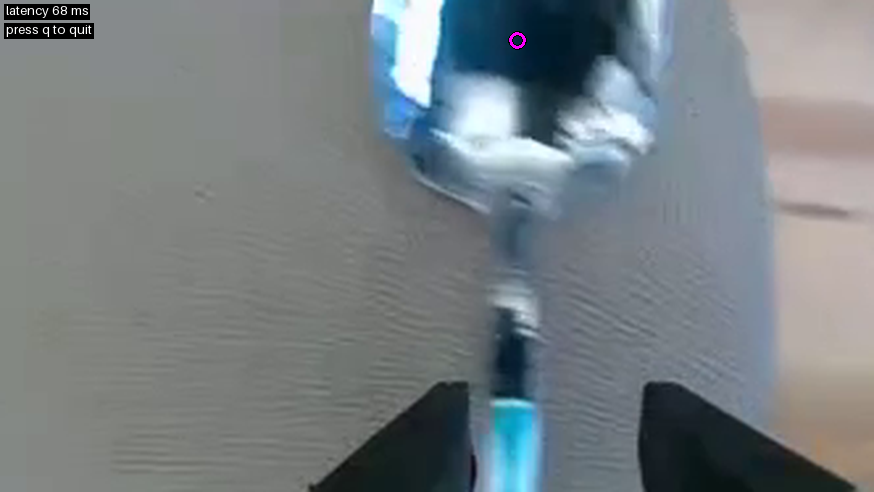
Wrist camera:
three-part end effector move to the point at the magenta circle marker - Left 1 cm / up 4 cm / forward 3 cm.
